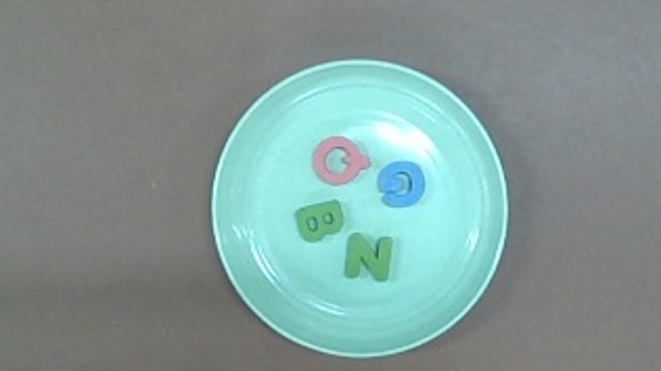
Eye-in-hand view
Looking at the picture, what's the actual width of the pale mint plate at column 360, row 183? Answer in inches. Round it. Something like 8 inches.
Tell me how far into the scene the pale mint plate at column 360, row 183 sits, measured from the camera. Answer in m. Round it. Close to 0.56 metres.
